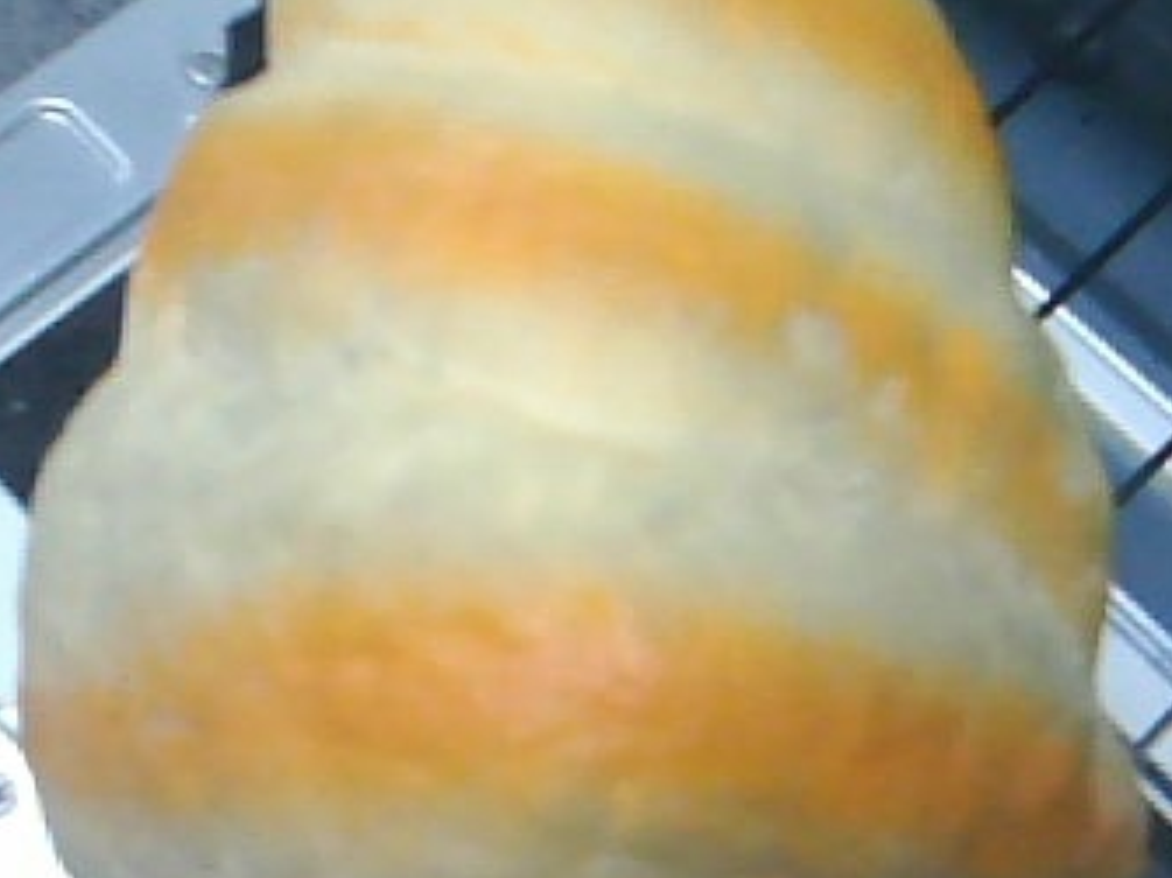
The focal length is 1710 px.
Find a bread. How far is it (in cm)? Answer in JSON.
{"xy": [565, 578], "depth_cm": 9.1}
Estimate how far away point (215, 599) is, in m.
0.096
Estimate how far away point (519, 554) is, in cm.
9.1
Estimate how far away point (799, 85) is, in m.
0.106
